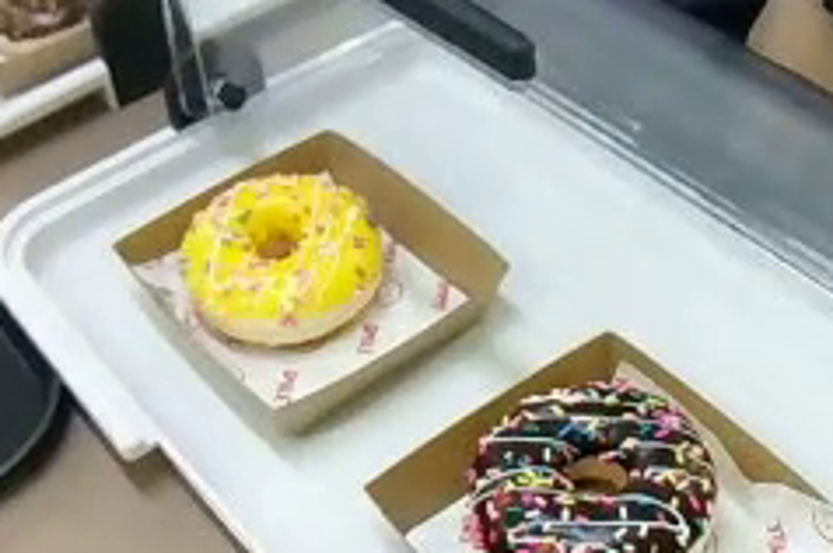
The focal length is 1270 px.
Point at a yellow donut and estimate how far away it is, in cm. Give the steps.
Location: (281, 257)
Opposite edges: (183, 260), (383, 260)
Size in pixels = 383 - 183 = 200 px
True size ~ 9.1 cm
Depth = focal length * true size / size in pixels = 1270 * 9.1 / 200 = 57.8 cm
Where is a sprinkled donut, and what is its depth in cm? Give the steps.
Location: (593, 484)
Opposite edges: (474, 491), (715, 491)
Size in pixels = 715 - 474 = 241 px
True size ~ 9.0 cm
Depth = focal length * true size / size in pixels = 1270 * 9.0 / 241 = 47.4 cm
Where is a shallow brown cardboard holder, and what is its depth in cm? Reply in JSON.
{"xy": [407, 211], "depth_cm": 60.1}
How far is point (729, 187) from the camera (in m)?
0.37
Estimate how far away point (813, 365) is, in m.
0.55
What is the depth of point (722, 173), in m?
0.37
